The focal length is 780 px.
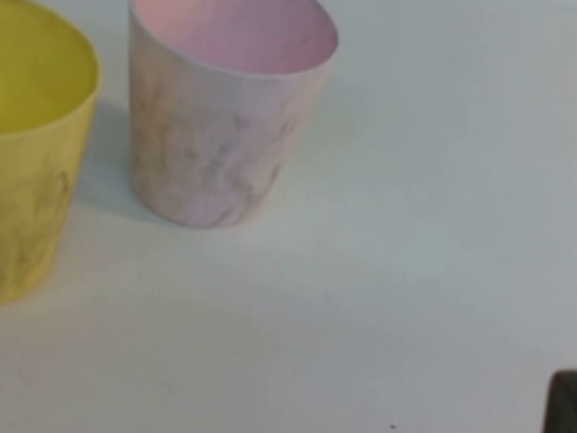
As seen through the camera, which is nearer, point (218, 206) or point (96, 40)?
point (218, 206)

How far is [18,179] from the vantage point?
228 mm

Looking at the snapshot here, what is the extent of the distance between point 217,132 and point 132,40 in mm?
43

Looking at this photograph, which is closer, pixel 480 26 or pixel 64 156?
pixel 64 156

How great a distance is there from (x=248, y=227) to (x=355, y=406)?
0.093m

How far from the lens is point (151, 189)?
12.70 inches

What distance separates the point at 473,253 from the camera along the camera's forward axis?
0.370 meters

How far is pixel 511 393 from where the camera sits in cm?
31.4

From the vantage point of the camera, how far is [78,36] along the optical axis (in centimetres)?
25.4

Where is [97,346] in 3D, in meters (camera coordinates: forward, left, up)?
(0.274, 0.066, -0.045)

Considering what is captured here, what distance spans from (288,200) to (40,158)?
0.151m

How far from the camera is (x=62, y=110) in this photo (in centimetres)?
27.1

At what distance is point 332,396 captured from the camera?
287mm

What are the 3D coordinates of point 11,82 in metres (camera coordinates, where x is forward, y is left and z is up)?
(0.276, 0.097, 0.047)

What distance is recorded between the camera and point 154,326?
0.287 meters

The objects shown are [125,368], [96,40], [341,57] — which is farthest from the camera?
[341,57]

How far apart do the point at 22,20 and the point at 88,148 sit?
0.310ft

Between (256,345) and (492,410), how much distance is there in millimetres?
95

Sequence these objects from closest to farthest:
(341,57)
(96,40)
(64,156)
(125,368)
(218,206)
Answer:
(64,156), (125,368), (218,206), (96,40), (341,57)

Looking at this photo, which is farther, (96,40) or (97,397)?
(96,40)

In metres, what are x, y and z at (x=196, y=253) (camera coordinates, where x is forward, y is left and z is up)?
(0.320, 0.037, -0.015)

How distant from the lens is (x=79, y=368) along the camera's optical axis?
0.872ft

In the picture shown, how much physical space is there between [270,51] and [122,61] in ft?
0.356
